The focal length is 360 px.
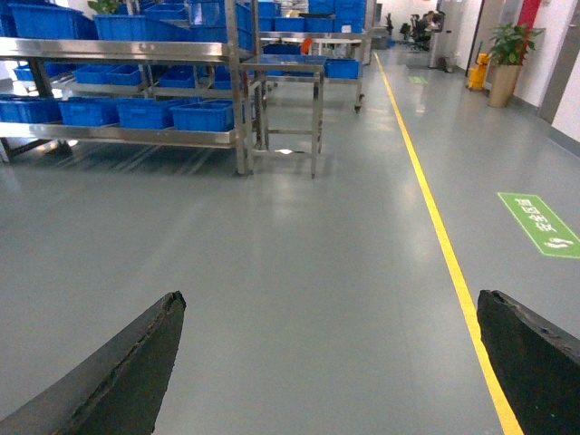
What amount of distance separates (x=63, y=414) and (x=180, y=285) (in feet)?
5.476

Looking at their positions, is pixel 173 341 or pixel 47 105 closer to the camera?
pixel 173 341

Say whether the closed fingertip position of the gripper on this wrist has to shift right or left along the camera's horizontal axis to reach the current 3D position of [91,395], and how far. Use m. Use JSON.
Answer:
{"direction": "left", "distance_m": 0.044}

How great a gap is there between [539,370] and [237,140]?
8.494 feet

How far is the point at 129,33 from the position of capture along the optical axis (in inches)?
87.46

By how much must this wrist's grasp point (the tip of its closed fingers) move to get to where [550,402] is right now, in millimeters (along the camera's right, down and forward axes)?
(45, 15, -24)

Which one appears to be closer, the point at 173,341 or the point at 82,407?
the point at 82,407

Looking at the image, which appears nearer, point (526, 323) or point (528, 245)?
point (526, 323)

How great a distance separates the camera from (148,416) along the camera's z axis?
0.266ft

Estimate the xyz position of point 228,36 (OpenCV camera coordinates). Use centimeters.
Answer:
(-41.2, -115.3, 221.5)

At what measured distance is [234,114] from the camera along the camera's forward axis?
2.597 meters

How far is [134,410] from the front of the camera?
0.245 ft

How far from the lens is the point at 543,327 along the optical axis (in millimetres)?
87

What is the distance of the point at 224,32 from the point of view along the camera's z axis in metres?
2.541

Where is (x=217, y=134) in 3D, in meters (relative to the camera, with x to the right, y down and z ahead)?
(-0.528, -0.606, 2.427)

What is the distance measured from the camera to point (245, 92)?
2422mm

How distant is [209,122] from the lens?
2.405 metres

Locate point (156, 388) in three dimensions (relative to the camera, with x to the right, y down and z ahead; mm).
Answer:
(-32, 38, 84)

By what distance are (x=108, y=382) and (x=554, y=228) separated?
2.531 meters

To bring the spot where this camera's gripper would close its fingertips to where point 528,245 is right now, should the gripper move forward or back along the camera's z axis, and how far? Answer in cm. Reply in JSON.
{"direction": "forward", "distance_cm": 184.0}

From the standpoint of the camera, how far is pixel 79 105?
2524mm

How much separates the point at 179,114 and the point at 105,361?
2559 mm

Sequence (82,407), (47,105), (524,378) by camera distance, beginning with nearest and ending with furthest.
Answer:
(82,407) → (524,378) → (47,105)

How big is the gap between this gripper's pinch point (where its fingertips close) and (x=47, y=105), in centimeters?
320.2

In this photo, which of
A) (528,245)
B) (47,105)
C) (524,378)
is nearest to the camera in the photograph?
(524,378)

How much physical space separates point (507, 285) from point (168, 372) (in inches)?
73.31

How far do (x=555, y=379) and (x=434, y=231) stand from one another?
2.107 metres
